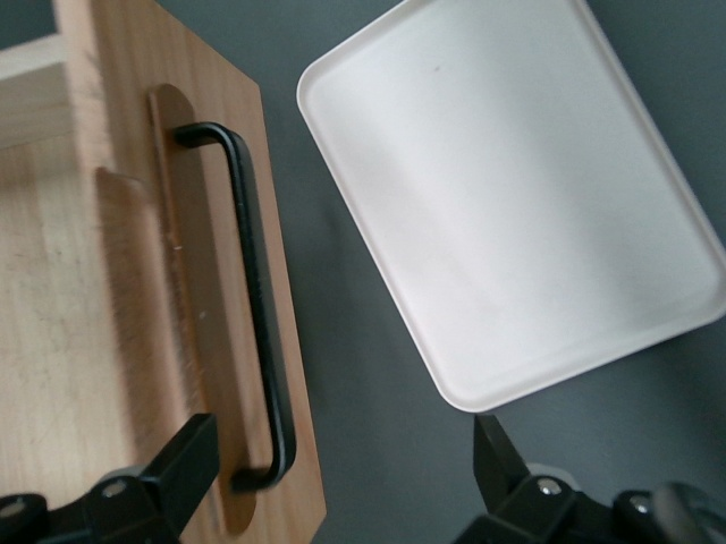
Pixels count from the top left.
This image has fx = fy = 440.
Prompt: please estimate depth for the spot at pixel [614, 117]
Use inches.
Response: Along the camera's viewing axis, the spot at pixel [614, 117] is 15.1 inches out.

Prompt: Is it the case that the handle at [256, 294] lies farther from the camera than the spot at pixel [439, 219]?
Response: No.

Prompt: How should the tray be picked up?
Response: Grip it by its raised rim and keep it level.

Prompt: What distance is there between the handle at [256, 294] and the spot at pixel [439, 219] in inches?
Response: From the handle at [256, 294] to the spot at pixel [439, 219] it is 10.8 inches.

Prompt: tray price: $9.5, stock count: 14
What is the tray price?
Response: $9.5

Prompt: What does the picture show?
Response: A wooden piece of furniture with a black handle sits beside an empty white tray on a dark grey surface, with black gripper fingers at the bottom edge.

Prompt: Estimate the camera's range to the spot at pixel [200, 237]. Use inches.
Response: Seen from the camera, the spot at pixel [200, 237] lies at a depth of 7.9 inches.

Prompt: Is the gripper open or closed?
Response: The gripper is open, with its fingers wide apart.

